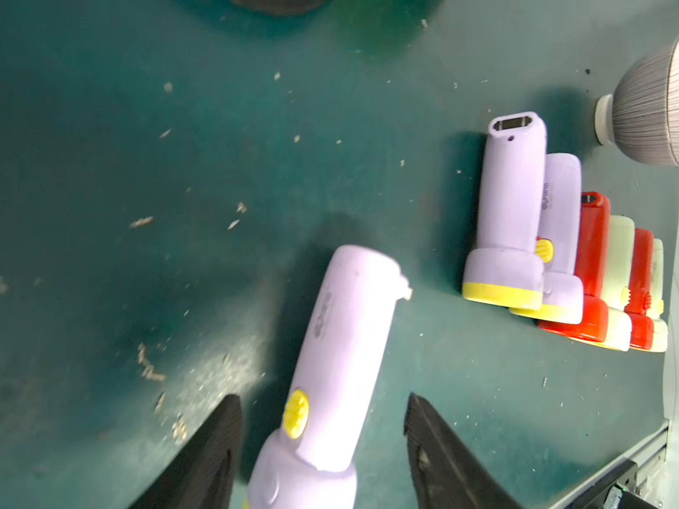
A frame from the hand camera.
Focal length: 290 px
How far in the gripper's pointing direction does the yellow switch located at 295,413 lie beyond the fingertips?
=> 0.7in
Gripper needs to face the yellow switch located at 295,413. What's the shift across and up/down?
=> left: 0.5in, then down: 1.0in
